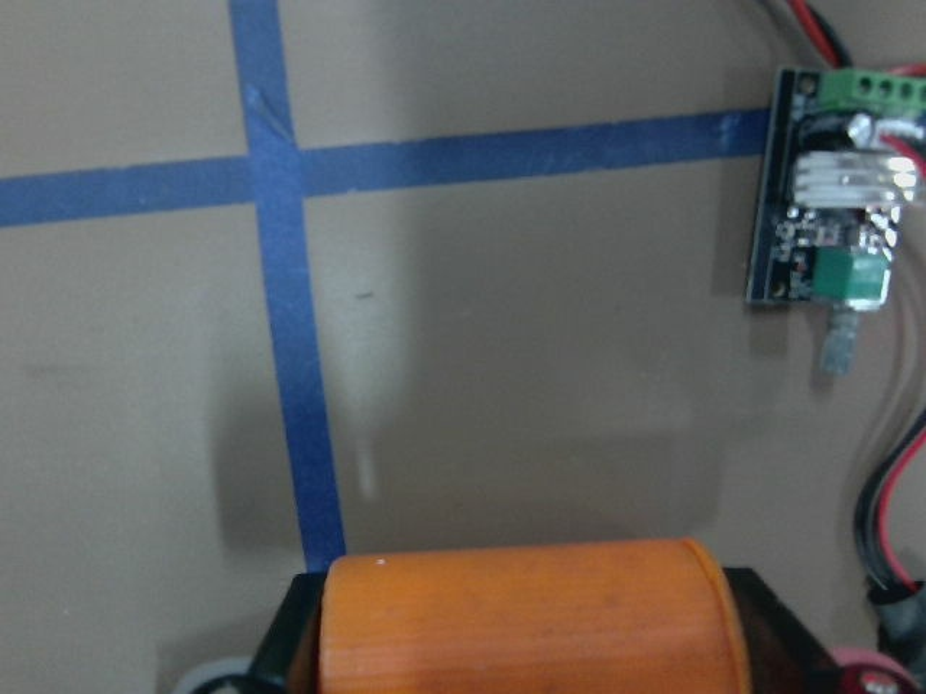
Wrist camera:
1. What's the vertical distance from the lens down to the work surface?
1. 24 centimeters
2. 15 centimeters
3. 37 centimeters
2
